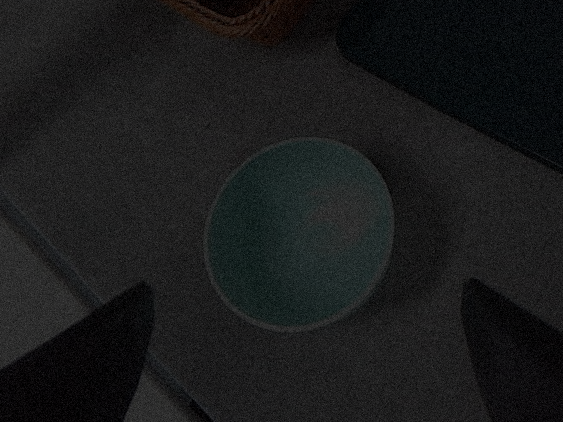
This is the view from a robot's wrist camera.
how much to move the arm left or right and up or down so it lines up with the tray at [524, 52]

15.0 cm to the right / 0.1 cm up

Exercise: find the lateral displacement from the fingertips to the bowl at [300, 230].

0.5 cm to the left

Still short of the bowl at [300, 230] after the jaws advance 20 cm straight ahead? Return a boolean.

true

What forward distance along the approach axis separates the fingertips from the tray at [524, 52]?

29.1 cm

